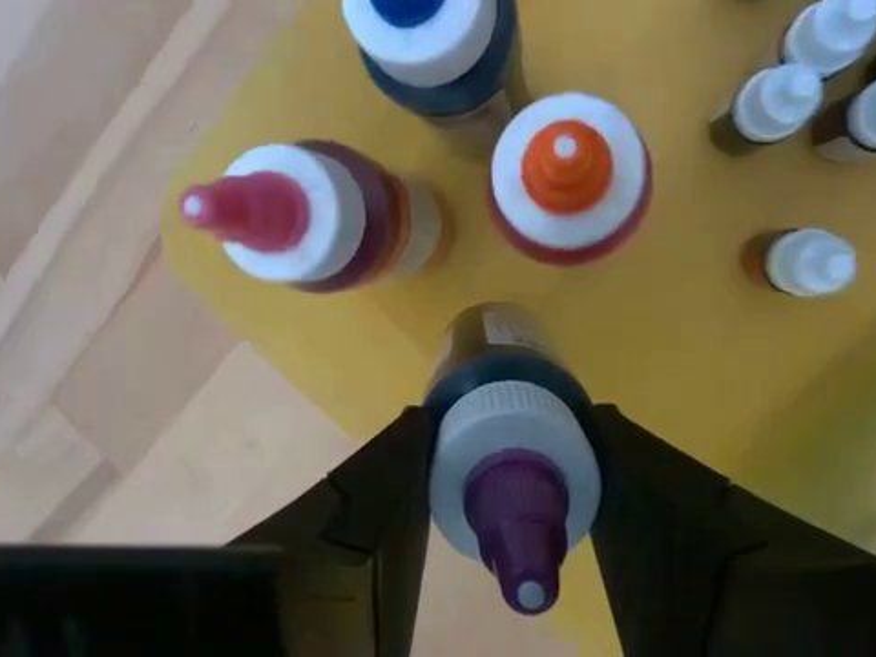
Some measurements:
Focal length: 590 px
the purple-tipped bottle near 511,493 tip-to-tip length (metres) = 0.022
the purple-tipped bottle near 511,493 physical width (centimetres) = 1.3
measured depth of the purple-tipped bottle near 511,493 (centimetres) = 8.1
